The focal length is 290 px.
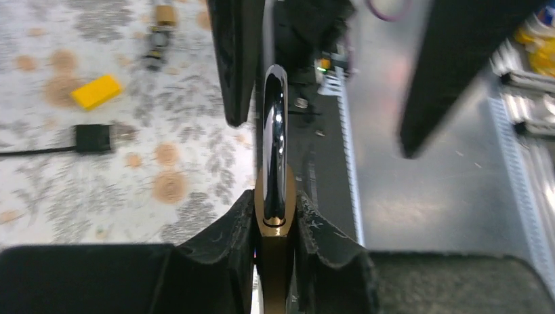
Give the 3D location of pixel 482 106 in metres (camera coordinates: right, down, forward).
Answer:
(0.406, -0.100, 0.571)

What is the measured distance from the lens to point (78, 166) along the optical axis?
13.19 inches

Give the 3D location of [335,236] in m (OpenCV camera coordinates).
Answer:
(0.017, 0.024, 0.088)

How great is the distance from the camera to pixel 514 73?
0.595 m

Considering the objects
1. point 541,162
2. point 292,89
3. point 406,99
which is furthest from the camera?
point 541,162

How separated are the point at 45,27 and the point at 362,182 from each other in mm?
474

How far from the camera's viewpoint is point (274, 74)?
0.327 ft

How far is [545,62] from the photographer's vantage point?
2.088 metres

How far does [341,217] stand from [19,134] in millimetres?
406

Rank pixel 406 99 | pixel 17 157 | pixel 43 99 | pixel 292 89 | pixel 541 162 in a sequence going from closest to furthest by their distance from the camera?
pixel 406 99, pixel 17 157, pixel 43 99, pixel 292 89, pixel 541 162

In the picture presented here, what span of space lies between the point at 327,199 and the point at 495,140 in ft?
1.276

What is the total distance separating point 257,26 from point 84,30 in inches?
15.77

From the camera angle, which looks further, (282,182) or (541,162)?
(541,162)

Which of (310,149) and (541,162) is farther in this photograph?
(541,162)

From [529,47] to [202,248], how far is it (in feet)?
9.759

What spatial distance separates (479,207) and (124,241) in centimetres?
54.7

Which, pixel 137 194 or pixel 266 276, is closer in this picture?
pixel 266 276

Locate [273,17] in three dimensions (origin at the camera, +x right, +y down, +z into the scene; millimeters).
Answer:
(-7, -224, 471)

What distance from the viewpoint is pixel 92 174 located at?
0.337 m

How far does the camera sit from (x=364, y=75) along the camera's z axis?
1.647 ft

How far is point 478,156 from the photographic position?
529 mm

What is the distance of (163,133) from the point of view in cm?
37.4

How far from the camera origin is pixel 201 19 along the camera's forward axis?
44.0cm
